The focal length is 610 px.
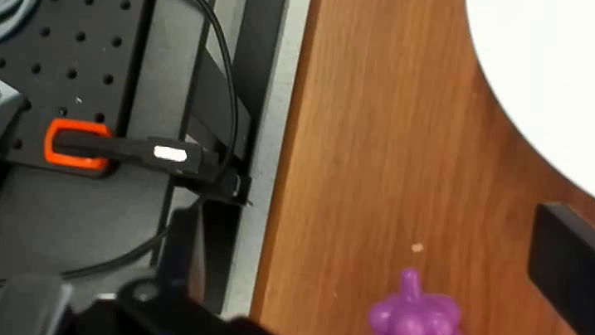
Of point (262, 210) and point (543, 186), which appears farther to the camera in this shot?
point (262, 210)

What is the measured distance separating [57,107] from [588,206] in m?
0.309

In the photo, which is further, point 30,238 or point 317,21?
point 30,238

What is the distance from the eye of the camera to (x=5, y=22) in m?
0.379

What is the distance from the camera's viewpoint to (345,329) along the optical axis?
313 mm

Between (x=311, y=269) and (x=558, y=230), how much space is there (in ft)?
0.592

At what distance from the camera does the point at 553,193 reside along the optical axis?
0.316 m

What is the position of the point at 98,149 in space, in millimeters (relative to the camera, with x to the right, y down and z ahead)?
(-117, -10, 351)

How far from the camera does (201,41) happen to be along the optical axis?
392 millimetres

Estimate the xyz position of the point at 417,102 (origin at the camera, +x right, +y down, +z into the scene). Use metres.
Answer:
(0.064, -0.035, 0.328)

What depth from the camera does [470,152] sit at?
1.058 ft

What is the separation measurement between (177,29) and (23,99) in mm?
107

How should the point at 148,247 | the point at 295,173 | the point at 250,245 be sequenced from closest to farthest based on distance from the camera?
the point at 295,173
the point at 148,247
the point at 250,245

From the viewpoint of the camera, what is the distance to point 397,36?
335 mm

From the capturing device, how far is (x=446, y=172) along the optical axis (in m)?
0.322

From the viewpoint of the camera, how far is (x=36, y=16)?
0.386 metres
